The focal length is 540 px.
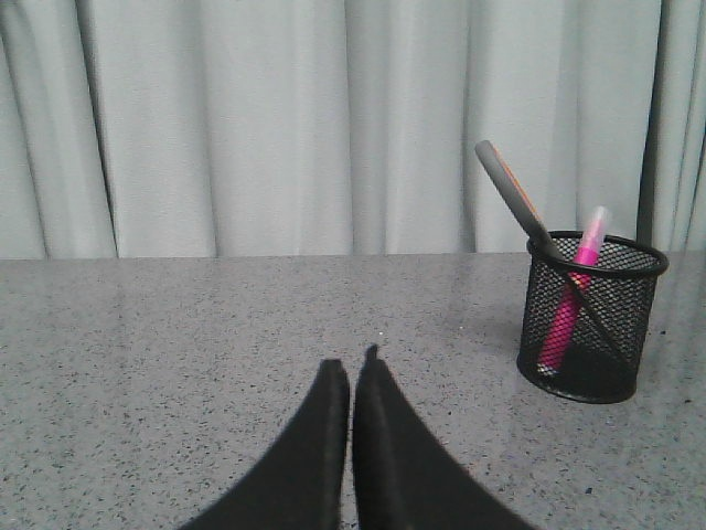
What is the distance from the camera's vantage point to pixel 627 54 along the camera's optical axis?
64.6 cm

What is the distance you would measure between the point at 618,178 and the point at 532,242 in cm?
40.0

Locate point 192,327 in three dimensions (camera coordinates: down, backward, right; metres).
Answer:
(0.071, -0.458, -0.135)

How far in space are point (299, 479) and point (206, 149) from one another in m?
0.572

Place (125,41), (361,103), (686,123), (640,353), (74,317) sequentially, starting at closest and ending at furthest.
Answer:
(640,353)
(74,317)
(125,41)
(361,103)
(686,123)

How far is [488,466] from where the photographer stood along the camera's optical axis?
306mm

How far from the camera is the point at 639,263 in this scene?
0.385 m

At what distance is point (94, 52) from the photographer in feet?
1.760

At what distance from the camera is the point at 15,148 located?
1.852 ft

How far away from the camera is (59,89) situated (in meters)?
0.544

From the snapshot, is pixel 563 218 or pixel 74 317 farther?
pixel 563 218

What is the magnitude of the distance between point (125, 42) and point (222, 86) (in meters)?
0.104

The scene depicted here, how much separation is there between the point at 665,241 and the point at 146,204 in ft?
2.115

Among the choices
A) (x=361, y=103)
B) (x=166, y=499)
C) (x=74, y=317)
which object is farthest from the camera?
(x=361, y=103)

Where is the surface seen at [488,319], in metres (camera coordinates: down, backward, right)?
(0.068, -0.487, 0.120)

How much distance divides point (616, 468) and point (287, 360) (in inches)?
8.88

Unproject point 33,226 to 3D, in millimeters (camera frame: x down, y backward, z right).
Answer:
(-17, -592, -345)

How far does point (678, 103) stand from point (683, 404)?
1.419 feet

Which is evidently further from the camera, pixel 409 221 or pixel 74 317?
pixel 409 221

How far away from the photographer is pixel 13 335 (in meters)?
0.441

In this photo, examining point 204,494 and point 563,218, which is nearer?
point 204,494

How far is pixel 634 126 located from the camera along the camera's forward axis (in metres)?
0.678

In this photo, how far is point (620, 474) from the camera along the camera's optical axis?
30.2cm
